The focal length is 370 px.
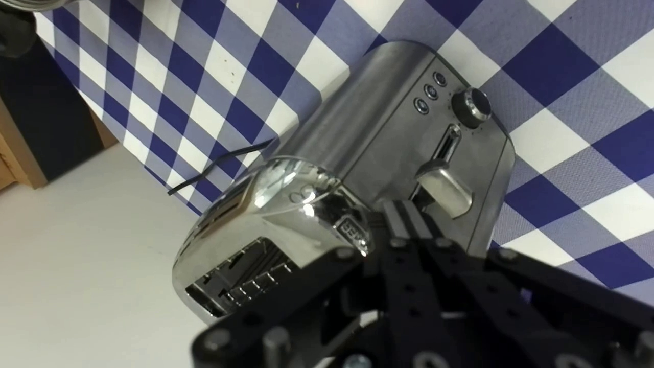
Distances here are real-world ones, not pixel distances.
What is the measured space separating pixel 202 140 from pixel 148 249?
37.5 cm

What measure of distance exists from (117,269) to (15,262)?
0.676 ft

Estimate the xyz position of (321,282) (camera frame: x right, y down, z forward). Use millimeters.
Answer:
(-2, 27, 105)

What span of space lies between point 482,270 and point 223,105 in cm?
39.1

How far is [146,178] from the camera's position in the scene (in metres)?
0.93

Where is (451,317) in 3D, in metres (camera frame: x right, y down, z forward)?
(0.033, 0.035, 0.099)

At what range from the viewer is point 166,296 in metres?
0.68

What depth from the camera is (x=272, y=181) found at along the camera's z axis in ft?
0.66

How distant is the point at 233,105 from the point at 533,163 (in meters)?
0.32

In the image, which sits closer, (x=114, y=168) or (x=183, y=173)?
(x=183, y=173)

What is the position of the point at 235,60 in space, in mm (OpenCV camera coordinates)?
(-98, -133, 397)

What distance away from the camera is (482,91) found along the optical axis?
0.984ft

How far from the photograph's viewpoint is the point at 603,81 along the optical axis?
10.22 inches

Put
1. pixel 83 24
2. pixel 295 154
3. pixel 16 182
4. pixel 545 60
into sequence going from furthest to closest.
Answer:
pixel 16 182, pixel 83 24, pixel 545 60, pixel 295 154

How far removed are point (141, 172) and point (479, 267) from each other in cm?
97.8

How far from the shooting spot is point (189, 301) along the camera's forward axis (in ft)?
1.03

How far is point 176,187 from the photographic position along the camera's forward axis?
0.60 meters

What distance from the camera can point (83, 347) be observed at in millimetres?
615

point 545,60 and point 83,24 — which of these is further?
point 83,24

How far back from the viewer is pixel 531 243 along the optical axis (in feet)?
1.18

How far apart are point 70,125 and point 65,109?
4.4 centimetres

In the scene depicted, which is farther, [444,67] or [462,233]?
[444,67]

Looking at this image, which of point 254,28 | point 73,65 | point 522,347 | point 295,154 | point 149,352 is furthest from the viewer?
point 149,352
